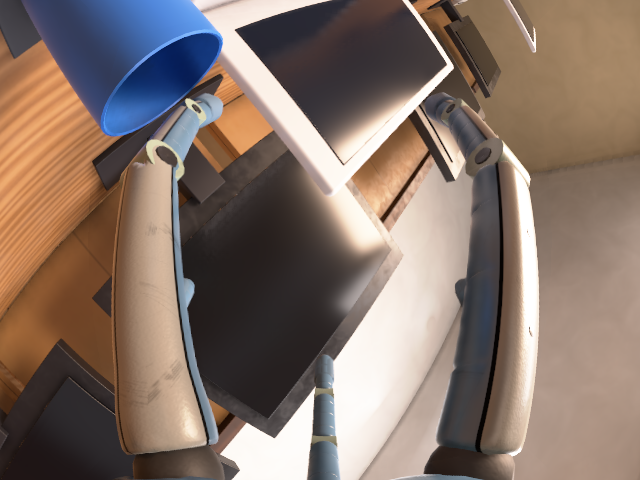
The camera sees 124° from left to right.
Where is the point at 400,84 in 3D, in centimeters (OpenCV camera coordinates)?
(10.5, -20.2, 33.7)

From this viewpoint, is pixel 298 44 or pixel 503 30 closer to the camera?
pixel 298 44

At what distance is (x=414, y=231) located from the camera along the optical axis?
213.4cm

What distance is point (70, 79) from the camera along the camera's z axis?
74 millimetres

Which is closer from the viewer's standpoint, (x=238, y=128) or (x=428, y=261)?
(x=238, y=128)

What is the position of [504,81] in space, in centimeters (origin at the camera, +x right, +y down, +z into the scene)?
(208.6, -179.2, 254.0)

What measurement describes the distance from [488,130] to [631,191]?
347.7cm

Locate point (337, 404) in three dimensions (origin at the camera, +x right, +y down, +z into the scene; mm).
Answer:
(109, 1027, 1643)

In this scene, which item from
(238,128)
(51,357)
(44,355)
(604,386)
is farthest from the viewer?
(604,386)

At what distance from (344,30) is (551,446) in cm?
214.4

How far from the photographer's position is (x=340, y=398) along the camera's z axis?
1659mm

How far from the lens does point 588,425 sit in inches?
38.06

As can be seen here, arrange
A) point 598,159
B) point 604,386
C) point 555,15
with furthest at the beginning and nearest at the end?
point 598,159 → point 555,15 → point 604,386

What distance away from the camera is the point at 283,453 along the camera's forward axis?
1407 millimetres

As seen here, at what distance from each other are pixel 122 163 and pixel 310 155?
36.4cm

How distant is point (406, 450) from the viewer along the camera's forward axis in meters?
1.705

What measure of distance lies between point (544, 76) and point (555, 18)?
2.264 ft

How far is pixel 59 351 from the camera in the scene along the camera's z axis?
324 millimetres

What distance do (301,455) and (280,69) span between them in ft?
6.313

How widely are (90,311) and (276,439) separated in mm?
1363

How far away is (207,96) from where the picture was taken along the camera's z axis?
0.124m

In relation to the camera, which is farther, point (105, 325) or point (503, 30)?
point (503, 30)

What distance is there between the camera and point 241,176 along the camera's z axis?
1.687ft
